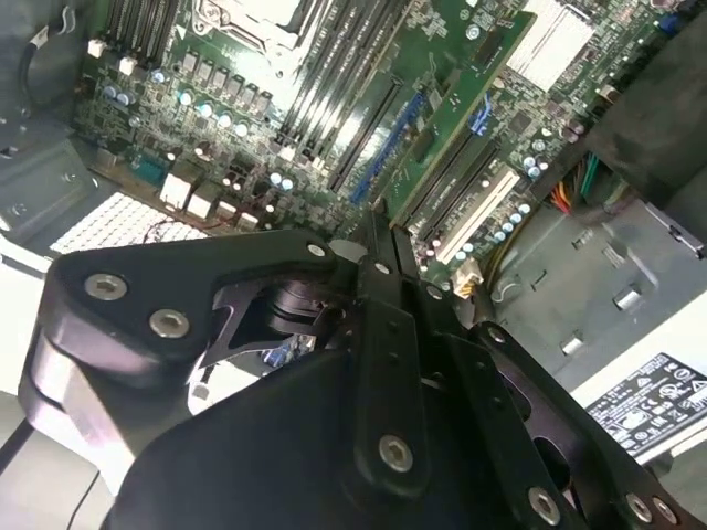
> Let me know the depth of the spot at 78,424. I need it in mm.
Estimated at 72 mm.
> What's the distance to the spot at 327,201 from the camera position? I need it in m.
The depth is 0.34 m.
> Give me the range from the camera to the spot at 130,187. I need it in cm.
It's roughly 31 cm from the lens.
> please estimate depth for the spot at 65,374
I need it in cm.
Close to 7 cm.
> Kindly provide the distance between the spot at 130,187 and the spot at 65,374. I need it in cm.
roughly 27 cm
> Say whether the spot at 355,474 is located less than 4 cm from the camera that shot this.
Nope
